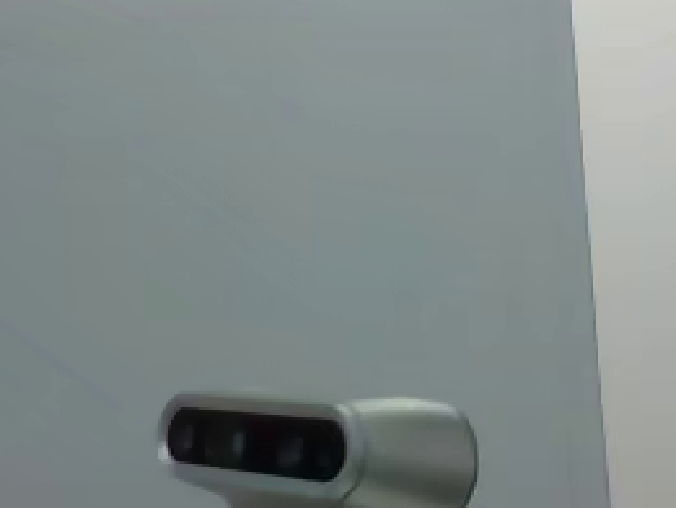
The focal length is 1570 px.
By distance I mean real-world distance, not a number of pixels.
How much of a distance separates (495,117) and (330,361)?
0.160 metres

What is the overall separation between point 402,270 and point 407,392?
0.067 m

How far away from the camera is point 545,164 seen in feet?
2.838

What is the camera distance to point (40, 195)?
0.908 m

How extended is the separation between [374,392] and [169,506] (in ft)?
0.417

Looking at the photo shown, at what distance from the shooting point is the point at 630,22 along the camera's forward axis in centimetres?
294.4

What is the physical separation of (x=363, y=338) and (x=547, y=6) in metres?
0.207

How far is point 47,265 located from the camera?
0.897m

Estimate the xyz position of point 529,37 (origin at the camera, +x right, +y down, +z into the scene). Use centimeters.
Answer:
(10.2, -11.7, 88.3)

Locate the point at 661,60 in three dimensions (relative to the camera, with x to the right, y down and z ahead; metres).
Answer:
(0.564, -0.341, 2.915)

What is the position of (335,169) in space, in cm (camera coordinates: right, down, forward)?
(-0.1, -4.7, 88.2)

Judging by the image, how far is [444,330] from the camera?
2.792ft

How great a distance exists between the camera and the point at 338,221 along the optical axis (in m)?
0.875

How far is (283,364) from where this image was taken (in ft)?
2.823

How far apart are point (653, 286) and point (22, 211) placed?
80.18 inches

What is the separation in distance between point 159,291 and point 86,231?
5.8cm

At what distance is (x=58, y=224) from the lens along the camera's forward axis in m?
0.902

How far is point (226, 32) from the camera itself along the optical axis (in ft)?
2.993
